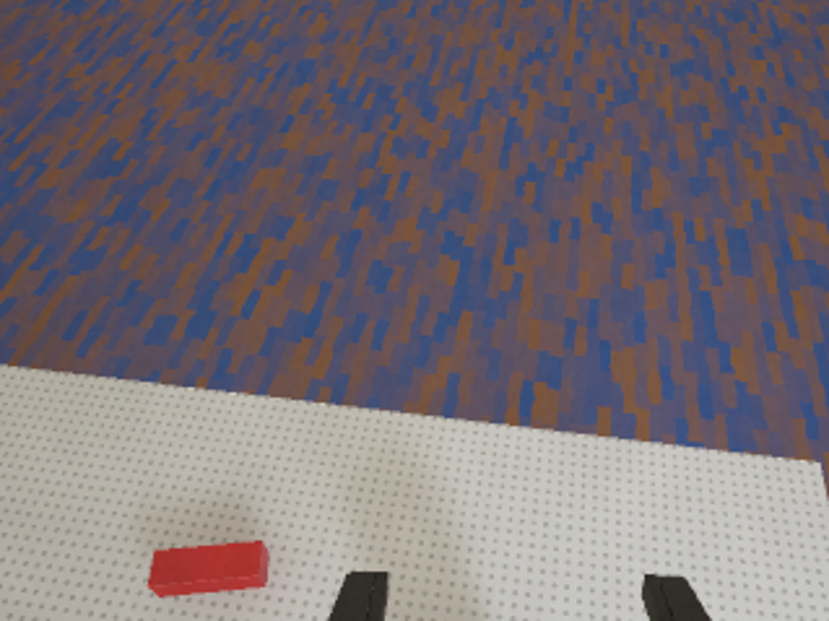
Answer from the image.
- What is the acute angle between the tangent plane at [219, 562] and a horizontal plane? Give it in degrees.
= 0
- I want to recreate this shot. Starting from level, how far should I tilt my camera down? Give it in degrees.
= 48
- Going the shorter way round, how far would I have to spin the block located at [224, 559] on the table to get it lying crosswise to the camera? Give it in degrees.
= 2
